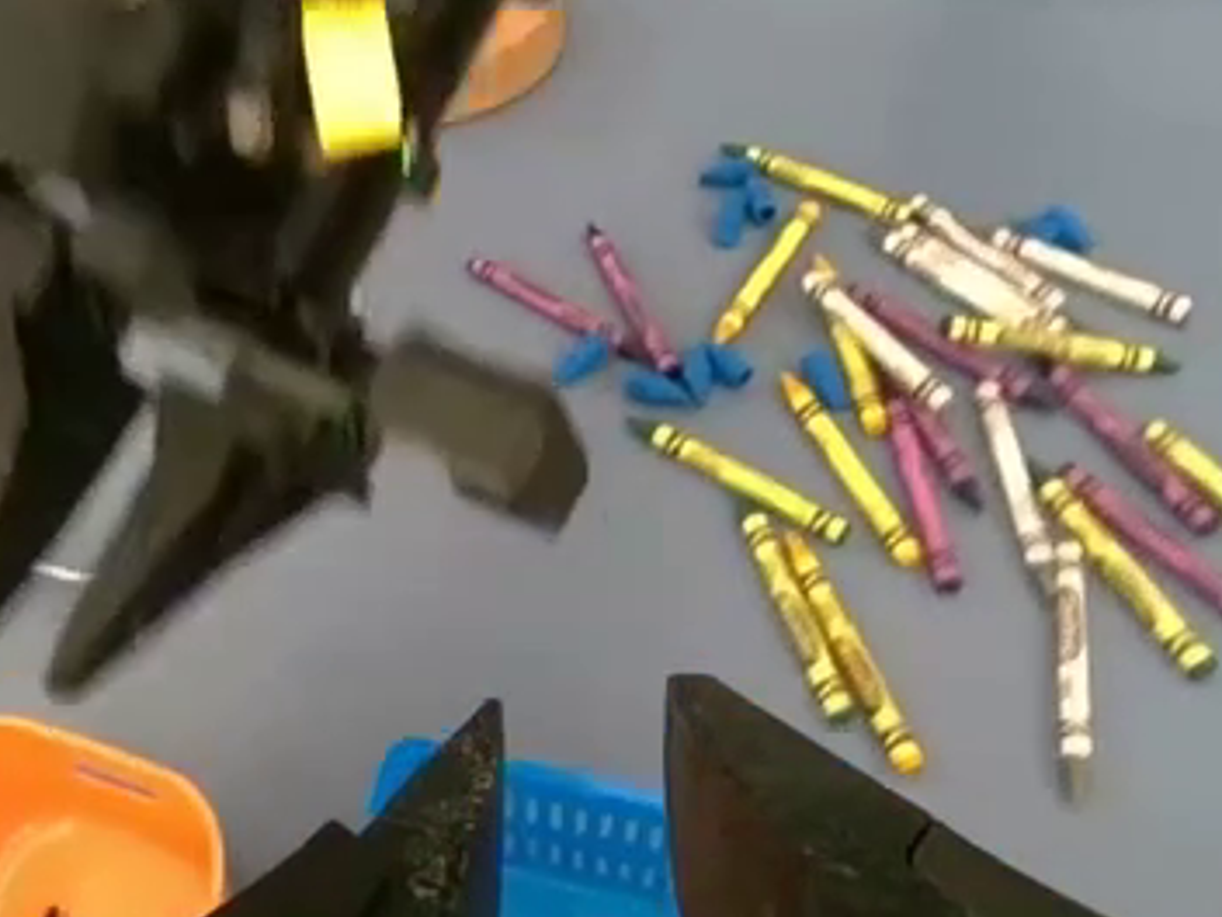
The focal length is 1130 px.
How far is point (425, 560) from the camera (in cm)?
40.9
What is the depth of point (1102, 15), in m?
0.541
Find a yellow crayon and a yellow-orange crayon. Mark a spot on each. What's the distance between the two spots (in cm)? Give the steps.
Yellow crayon: pixel (1116, 564), depth ≈ 37.7 cm
Yellow-orange crayon: pixel (793, 234), depth ≈ 47.1 cm
Gap across the image ≈ 15.8 cm
Depth gap = 47.1 − 37.7 = 9.4 cm
Total distance = √(gap across the image² + depth gap²) = √(15.8² + 9.4²) = 18.4 cm
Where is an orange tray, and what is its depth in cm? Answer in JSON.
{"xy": [36, 842], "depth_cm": 35.9}
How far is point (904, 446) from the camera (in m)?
0.410
